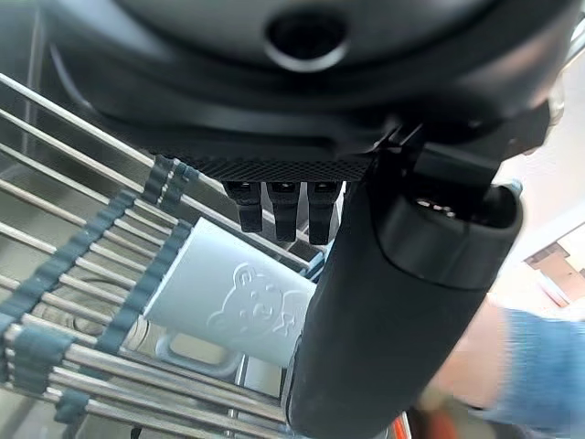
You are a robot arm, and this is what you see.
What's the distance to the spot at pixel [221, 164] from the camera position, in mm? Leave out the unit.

79

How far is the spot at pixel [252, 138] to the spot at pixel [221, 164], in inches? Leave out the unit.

1.0

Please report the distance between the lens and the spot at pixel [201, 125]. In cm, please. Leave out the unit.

5.5

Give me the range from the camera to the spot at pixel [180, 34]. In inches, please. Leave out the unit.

1.6

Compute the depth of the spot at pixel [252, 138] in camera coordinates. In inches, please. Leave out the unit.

2.3

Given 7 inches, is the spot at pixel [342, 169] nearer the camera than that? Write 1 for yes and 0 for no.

1

